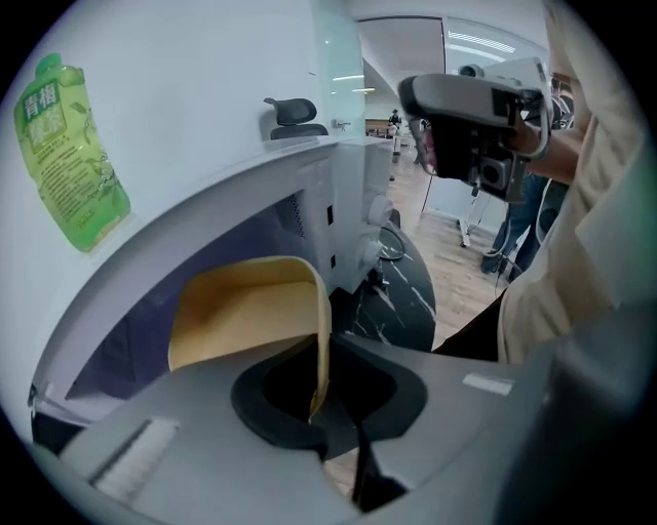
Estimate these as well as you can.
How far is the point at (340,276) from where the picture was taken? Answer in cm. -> 26.5 cm
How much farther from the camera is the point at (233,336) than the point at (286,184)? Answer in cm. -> 2.8 cm
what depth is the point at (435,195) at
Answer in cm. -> 161.6 cm
